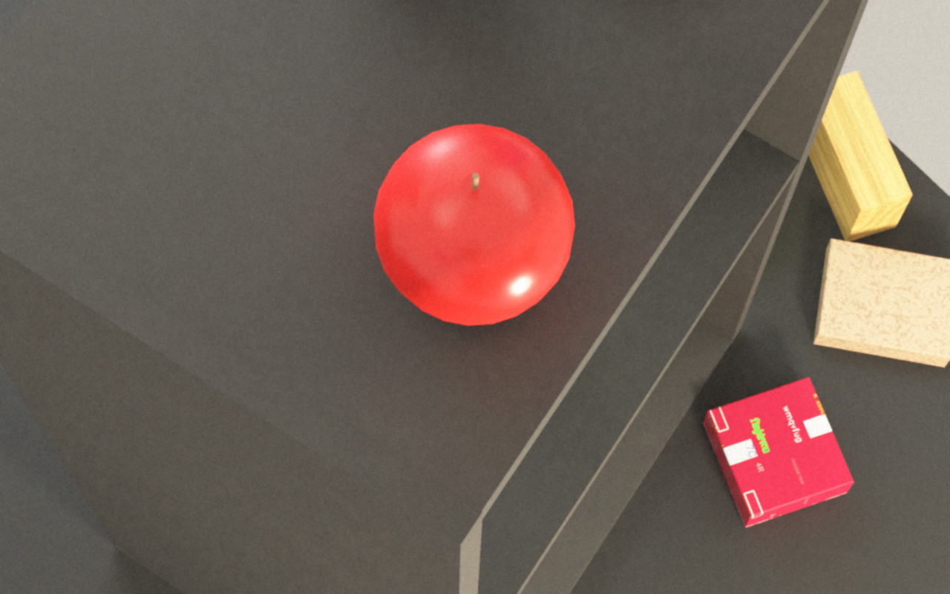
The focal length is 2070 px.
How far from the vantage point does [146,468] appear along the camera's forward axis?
105.9 cm

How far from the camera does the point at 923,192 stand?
1512mm

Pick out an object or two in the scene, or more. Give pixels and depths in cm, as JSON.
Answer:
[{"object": "block", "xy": [858, 163], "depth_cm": 145.5}]

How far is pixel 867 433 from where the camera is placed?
1446 mm

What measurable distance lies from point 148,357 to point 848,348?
2.452ft

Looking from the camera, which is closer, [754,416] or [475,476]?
[475,476]

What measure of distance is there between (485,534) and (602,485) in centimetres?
33.1

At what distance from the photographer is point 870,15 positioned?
2450 mm

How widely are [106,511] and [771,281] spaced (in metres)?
0.51

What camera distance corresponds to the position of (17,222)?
2.718ft

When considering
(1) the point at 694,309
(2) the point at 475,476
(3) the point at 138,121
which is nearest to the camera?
(2) the point at 475,476

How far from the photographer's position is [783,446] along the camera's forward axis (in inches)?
55.55

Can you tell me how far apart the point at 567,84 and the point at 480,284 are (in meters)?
0.13

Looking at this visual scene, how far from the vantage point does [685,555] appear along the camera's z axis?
141.3 cm

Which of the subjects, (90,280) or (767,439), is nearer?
(90,280)

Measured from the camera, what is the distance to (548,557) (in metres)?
1.40

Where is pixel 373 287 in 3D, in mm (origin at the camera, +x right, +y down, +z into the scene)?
(-40, -4, 821)

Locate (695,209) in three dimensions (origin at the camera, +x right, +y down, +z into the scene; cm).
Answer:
(12.4, -4.9, 116.1)
